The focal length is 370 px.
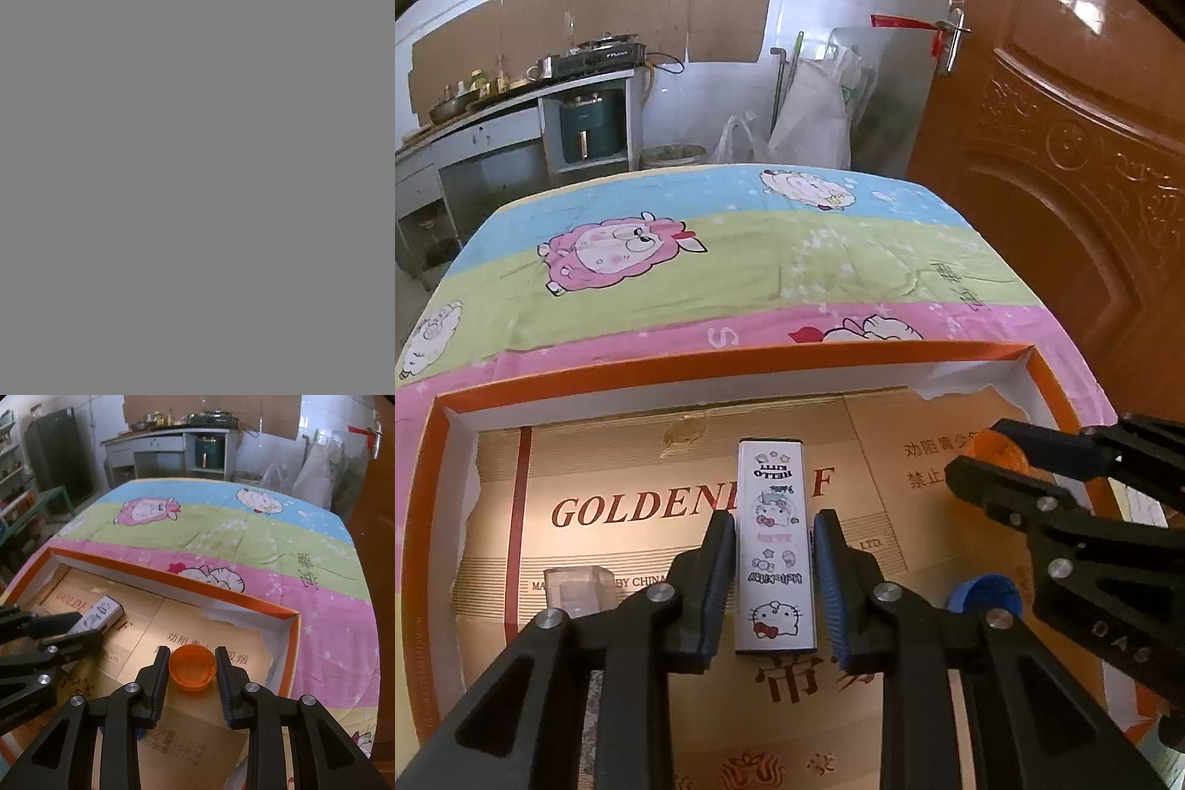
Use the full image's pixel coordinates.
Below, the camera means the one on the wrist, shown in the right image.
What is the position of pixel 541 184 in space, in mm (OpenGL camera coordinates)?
(-1055, 946, -1163)

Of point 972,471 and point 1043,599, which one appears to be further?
point 972,471

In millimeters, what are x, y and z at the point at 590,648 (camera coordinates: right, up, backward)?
(-42, -52, -56)

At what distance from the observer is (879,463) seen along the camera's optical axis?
15.1 cm

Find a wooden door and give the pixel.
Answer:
(1086, 183)

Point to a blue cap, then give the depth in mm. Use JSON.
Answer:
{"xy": [985, 593], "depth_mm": 111}

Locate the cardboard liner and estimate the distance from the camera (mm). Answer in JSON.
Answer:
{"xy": [635, 463], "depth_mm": 136}

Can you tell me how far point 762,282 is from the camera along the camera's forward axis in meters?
0.221

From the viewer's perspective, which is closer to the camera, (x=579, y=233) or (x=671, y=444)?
(x=671, y=444)

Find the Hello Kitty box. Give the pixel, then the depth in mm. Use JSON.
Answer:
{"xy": [777, 548], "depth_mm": 113}

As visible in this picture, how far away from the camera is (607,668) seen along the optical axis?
1.89 inches

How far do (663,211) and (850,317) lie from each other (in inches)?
7.38

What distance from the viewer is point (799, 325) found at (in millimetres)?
202

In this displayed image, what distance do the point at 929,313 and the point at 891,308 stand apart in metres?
0.029

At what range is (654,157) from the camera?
1308 mm

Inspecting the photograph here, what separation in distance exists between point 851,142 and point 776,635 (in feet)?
5.091

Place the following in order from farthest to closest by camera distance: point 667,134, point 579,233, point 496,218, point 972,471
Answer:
1. point 667,134
2. point 496,218
3. point 579,233
4. point 972,471

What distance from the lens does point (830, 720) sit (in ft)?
0.289

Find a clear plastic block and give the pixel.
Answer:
(578, 587)

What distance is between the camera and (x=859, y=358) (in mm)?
157

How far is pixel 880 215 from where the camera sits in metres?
0.319

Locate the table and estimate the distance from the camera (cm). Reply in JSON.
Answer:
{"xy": [720, 273], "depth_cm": 22.3}

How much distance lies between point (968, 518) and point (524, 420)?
19.7 centimetres
